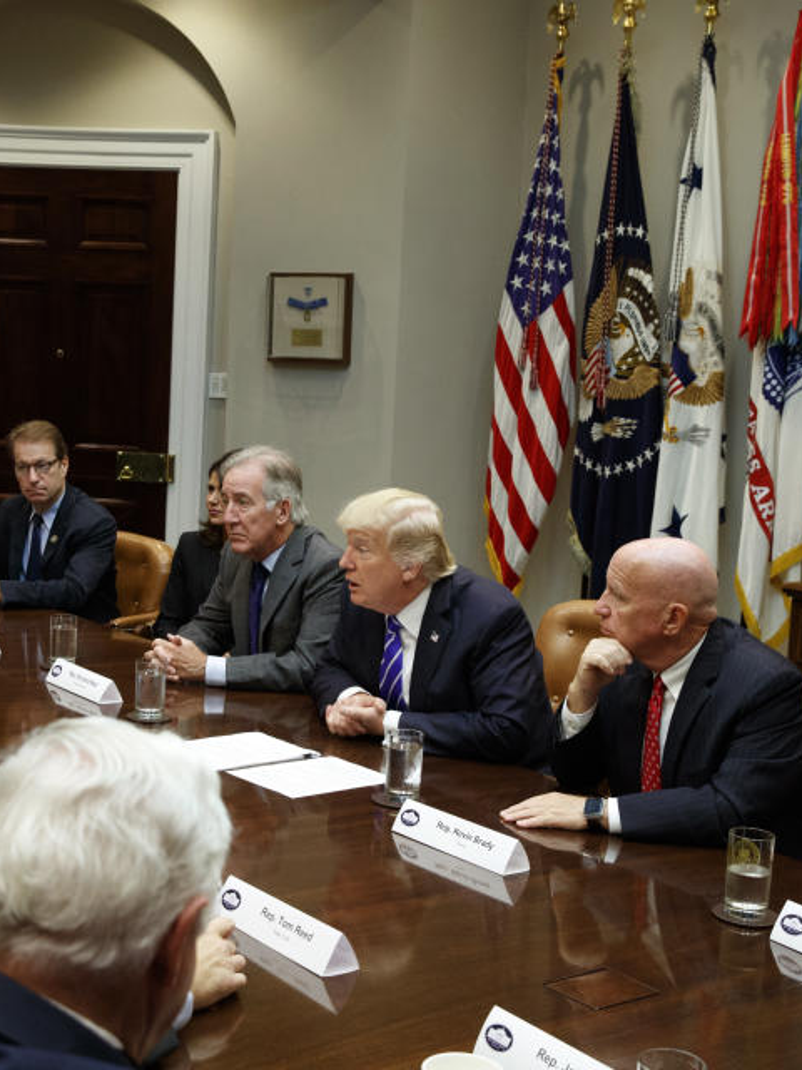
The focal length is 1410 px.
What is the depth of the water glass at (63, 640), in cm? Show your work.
Endpoints: (63, 614), (62, 659)
Real size: about 11.9 cm
Size in the image = sqrt((63 - 62)^2 + (659 - 614)^2) = 45 px
Depth = focal length * real size / size in the image = 1410 * 11.9 / 45 = 372.9 cm
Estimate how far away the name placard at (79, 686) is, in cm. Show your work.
Endpoints: (46, 672), (121, 708)
Real size: about 18.8 cm
Size in the image = sqrt((121 - 46)^2 + (708 - 672)^2) = 83 px
Depth = focal length * real size / size in the image = 1410 * 18.8 / 83 = 319.4 cm
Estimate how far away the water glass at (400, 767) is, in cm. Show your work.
Endpoints: (401, 727), (400, 805)
Real size: about 13.7 cm
Size in the image = sqrt((401 - 400)^2 + (805 - 727)^2) = 78 px
Depth = focal length * real size / size in the image = 1410 * 13.7 / 78 = 247.7 cm
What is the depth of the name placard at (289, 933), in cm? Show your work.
Endpoints: (220, 895), (358, 969)
Real size: about 20.3 cm
Size in the image = sqrt((358 - 220)^2 + (969 - 895)^2) = 157 px
Depth = focal length * real size / size in the image = 1410 * 20.3 / 157 = 182.3 cm
